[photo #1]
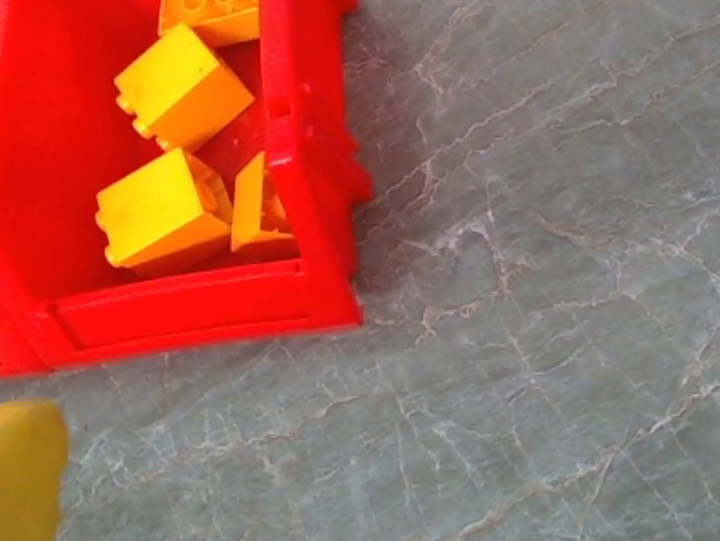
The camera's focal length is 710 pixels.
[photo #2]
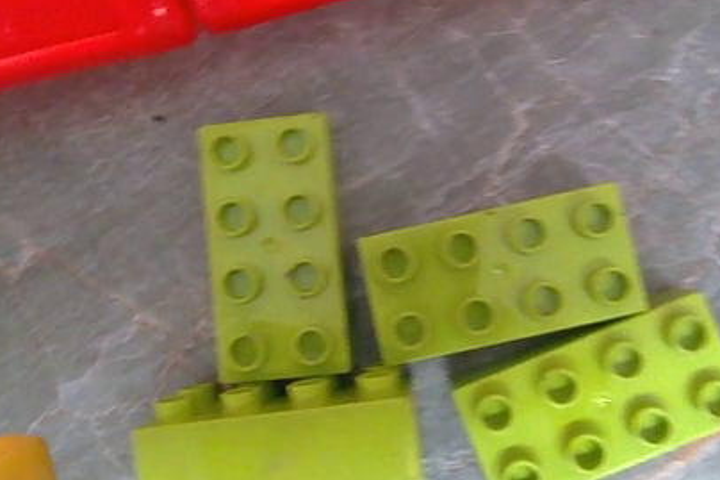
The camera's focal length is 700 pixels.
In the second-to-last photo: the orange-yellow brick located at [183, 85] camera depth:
28 centimetres
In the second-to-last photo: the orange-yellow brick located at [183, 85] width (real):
4 centimetres
